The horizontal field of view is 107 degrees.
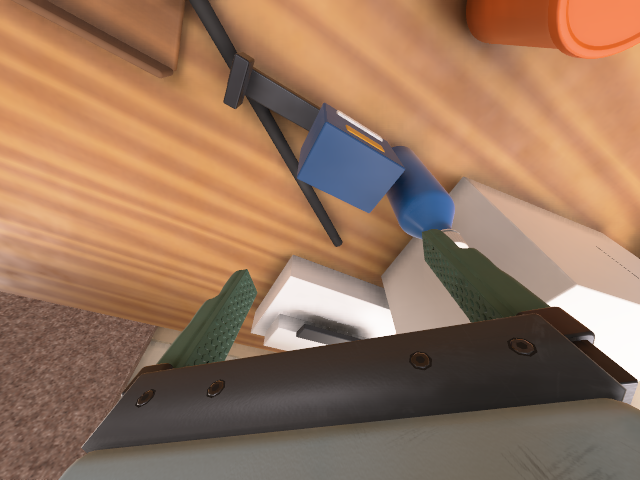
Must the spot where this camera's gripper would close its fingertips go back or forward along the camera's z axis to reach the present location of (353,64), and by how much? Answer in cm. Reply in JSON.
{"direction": "forward", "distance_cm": 13.3}

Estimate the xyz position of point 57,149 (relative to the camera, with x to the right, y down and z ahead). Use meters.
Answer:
(-0.384, -0.132, 0.346)

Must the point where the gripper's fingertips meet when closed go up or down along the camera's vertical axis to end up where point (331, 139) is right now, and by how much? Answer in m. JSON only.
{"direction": "up", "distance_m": 0.105}

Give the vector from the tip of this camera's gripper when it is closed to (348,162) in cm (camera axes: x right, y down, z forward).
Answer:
(1.8, -8.9, 7.2)

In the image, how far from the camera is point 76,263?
19.74 inches

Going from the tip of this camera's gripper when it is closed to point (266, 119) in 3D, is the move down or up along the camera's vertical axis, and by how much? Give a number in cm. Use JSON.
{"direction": "up", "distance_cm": 17.0}

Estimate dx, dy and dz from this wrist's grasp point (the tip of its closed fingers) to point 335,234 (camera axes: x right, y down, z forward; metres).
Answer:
(0.019, -0.026, 0.277)

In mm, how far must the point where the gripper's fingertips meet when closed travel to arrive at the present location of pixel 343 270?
378

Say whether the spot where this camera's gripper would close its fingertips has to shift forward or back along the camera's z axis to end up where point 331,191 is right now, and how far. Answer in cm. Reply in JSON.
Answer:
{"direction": "forward", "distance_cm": 9.2}

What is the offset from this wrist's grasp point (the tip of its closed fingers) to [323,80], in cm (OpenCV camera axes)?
(-0.4, -21.4, 14.3)

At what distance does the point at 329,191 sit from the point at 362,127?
3.22 inches

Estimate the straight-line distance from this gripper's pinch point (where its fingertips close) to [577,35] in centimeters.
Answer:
23.1

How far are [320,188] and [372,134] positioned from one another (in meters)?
0.088

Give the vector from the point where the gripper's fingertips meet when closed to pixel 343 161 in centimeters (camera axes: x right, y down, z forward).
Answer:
(1.4, -9.0, 7.2)

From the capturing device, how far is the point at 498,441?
0.037 meters

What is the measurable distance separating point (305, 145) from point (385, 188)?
3.95 inches

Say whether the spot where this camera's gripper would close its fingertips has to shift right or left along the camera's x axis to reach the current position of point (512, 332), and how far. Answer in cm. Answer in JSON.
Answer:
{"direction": "right", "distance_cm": 3.5}

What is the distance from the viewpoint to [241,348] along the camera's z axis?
93.45 inches

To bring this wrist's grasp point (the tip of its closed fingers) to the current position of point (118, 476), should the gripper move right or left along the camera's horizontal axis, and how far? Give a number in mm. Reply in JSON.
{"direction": "left", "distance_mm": 48}

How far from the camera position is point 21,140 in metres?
0.338
